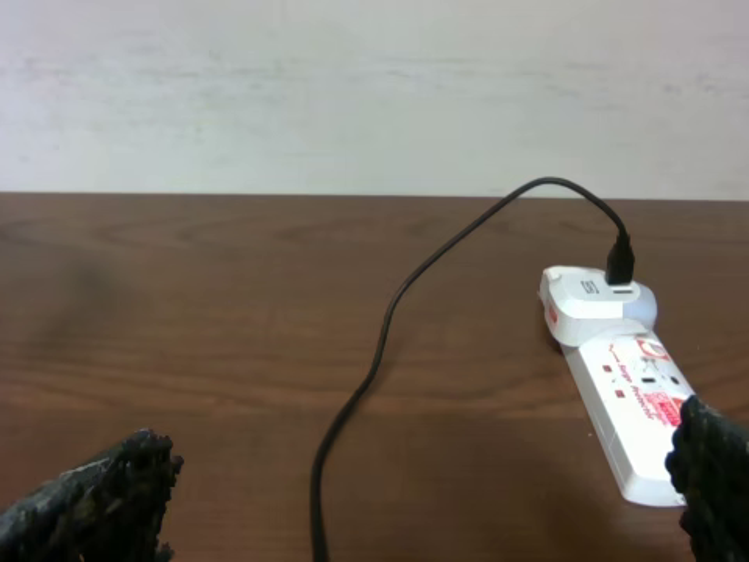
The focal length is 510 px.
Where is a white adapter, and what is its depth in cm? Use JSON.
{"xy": [635, 391], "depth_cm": 30.7}
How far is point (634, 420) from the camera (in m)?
0.288
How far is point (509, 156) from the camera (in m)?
0.597
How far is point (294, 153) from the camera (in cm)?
59.7
